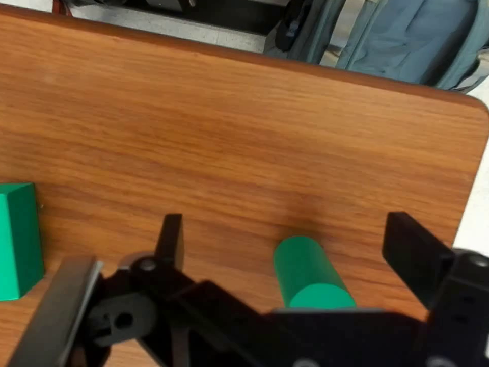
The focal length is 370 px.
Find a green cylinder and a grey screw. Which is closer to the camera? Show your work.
Green cylinder: at (312, 287), depth: about 17.4 cm
Grey screw: at (147, 265), depth: about 11.2 cm
Comparison: 11.2 < 17.4
Closer to the camera: grey screw
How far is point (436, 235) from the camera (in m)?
0.219
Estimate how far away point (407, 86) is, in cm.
20.7
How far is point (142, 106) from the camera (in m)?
0.208
